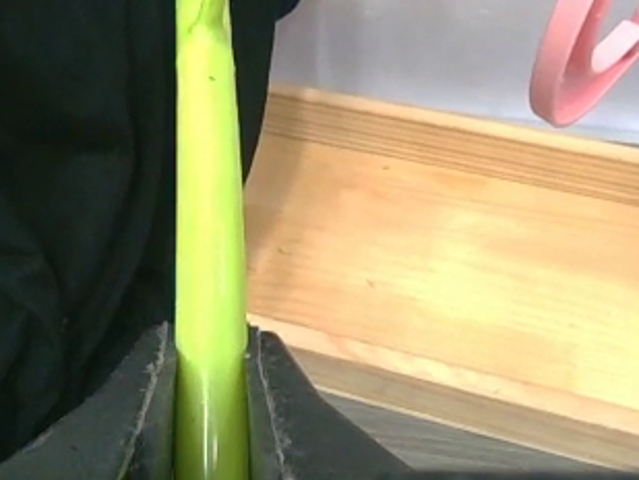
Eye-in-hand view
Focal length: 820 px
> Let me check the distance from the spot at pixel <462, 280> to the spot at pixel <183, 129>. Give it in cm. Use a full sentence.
The actual distance between the spot at pixel <462, 280> and the spot at pixel <183, 129> is close to 48.7 cm.
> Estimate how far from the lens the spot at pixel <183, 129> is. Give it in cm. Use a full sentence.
The spot at pixel <183, 129> is at a depth of 15.2 cm.
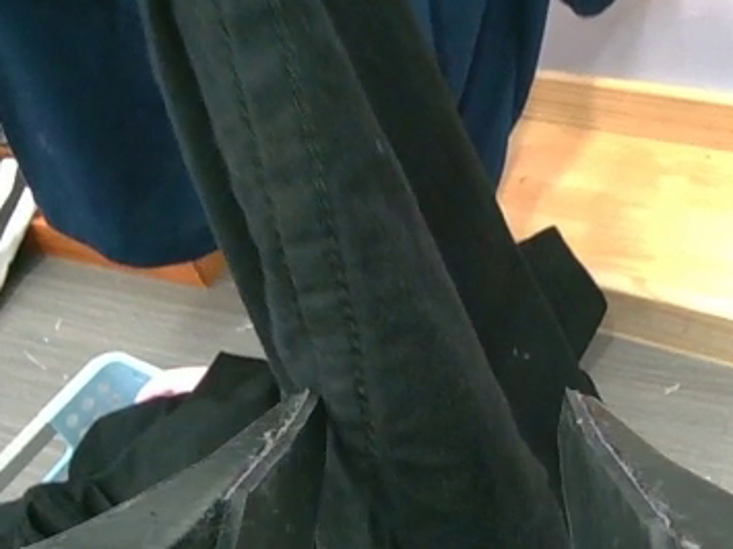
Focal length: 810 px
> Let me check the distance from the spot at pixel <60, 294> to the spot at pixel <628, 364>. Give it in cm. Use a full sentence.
The actual distance between the spot at pixel <60, 294> and the spot at pixel <628, 364> is close to 51.4 cm.
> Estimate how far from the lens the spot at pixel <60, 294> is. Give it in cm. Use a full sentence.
The spot at pixel <60, 294> is at a depth of 77.4 cm.
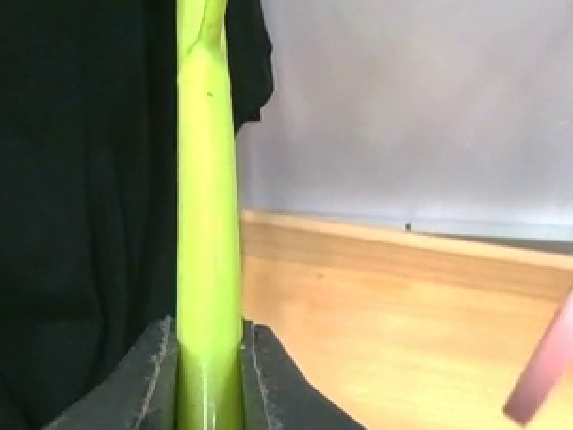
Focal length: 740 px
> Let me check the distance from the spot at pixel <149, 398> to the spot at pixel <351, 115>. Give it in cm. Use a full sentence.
The actual distance between the spot at pixel <149, 398> and the spot at pixel <351, 115> is close to 58.8 cm.
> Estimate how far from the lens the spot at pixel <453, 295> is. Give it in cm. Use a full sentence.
The spot at pixel <453, 295> is at a depth of 67.6 cm.
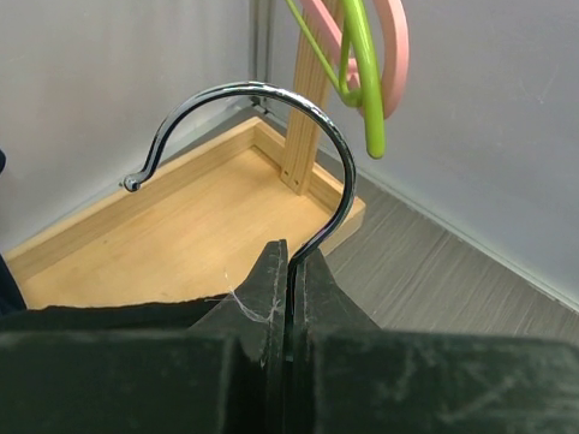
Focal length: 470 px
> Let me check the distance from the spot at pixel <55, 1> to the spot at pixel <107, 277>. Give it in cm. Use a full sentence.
The actual distance between the spot at pixel <55, 1> and the spot at pixel <107, 277> is close to 32.7 cm.
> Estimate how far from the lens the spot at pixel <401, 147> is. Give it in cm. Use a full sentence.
The spot at pixel <401, 147> is at a depth of 73.7 cm.
